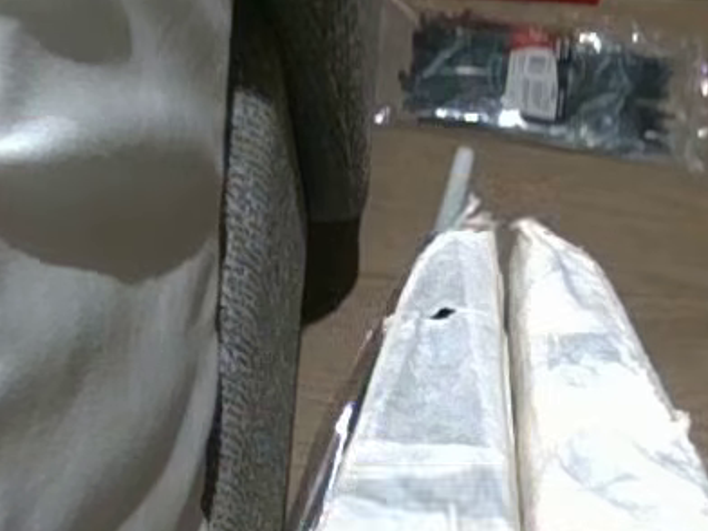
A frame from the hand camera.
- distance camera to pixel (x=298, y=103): 51.3 cm
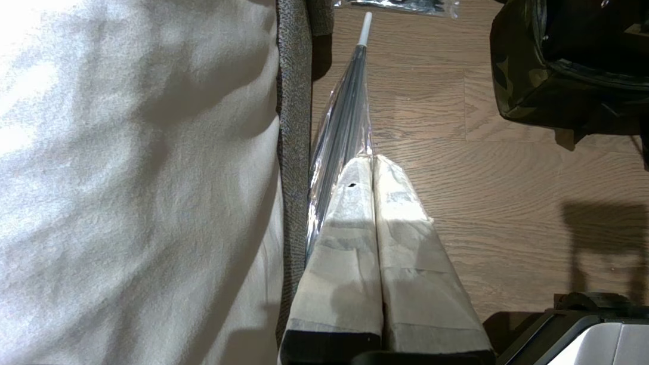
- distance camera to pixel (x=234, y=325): 19.6 cm
